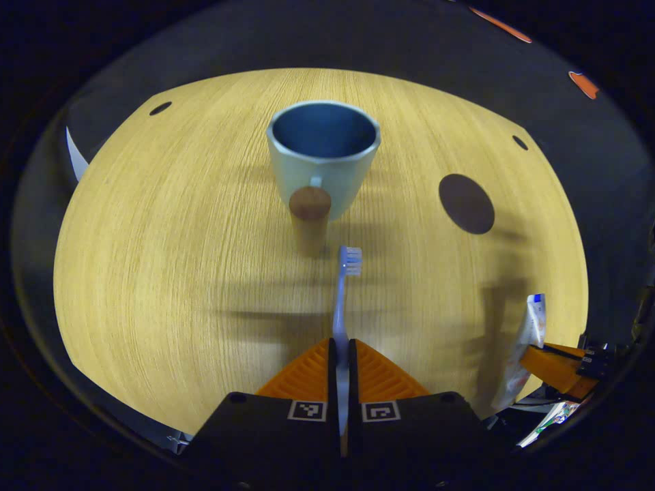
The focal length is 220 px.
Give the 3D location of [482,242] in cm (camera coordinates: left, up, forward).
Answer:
(-19.5, 0.6, 22.7)

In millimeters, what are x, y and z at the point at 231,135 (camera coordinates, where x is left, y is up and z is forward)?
(143, 184, 261)

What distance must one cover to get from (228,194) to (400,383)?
25.0cm

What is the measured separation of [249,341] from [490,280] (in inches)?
10.96

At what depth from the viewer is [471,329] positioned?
187mm

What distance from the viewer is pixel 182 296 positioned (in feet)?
0.59

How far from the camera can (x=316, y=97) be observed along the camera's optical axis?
1.013ft

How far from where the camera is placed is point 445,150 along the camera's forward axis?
28.1 cm

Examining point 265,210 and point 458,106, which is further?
point 458,106

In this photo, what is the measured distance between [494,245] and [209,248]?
1.116 ft

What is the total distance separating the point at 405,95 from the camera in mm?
338

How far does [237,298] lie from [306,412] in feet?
0.48

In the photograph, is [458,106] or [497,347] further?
[458,106]

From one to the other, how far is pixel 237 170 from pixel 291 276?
16.1 centimetres

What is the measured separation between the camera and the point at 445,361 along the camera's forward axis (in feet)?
0.57

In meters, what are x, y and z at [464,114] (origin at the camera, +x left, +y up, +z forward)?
(-0.314, 0.355, 0.345)

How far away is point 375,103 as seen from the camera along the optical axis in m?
0.31

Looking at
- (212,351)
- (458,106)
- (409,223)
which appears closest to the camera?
(212,351)

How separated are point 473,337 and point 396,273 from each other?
5.05 inches

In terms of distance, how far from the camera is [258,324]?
178mm

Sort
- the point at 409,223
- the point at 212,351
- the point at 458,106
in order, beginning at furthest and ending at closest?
the point at 458,106 → the point at 409,223 → the point at 212,351

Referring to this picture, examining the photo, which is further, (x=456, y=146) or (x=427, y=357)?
(x=456, y=146)

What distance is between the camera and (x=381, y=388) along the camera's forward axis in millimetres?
79
